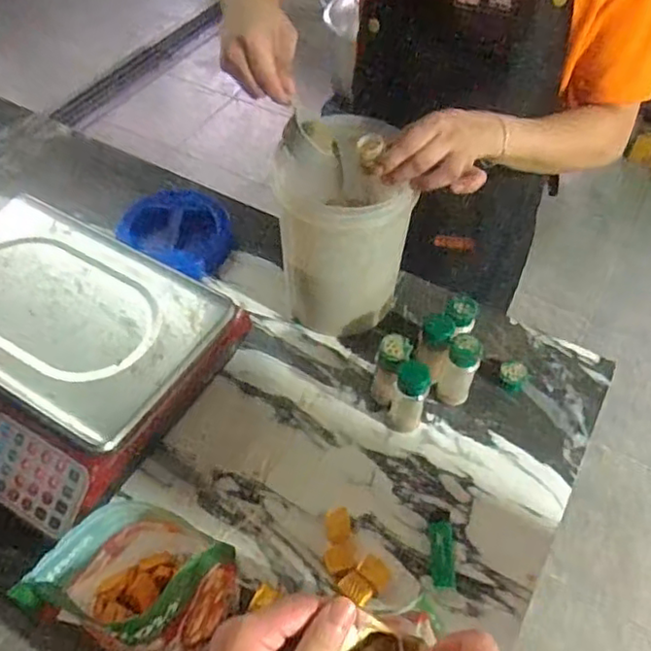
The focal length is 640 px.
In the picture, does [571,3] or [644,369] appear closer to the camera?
[571,3]

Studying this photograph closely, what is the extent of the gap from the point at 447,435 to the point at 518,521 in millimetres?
124

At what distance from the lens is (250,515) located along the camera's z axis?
69.8 centimetres

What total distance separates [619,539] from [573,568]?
0.16 m

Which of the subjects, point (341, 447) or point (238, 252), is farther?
point (238, 252)

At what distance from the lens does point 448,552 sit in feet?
2.19

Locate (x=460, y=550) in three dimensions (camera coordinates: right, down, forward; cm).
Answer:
(14.2, 23.7, 67.7)

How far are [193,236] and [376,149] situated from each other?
0.38 m

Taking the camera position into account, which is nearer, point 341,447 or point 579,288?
point 341,447

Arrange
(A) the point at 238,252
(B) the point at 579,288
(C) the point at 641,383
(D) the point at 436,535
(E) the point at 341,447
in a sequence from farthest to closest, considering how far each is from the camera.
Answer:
(B) the point at 579,288 > (C) the point at 641,383 > (A) the point at 238,252 > (E) the point at 341,447 > (D) the point at 436,535

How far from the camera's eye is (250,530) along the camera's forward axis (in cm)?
68.7

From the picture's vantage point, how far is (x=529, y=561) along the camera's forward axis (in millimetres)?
675

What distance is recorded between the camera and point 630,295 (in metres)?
2.38

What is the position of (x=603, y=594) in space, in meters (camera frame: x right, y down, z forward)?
(0.649, 0.627, 1.502)

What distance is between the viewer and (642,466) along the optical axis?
1732 millimetres

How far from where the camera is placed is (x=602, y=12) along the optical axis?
0.77 m

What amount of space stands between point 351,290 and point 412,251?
10.09 inches

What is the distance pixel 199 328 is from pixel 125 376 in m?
0.10

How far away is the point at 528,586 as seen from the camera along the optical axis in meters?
0.66

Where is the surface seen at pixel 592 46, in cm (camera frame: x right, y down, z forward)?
(32.7, -34.2, 78.9)

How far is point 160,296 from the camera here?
751 mm

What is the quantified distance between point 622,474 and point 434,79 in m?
1.31

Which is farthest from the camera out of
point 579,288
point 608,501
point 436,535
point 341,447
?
point 579,288
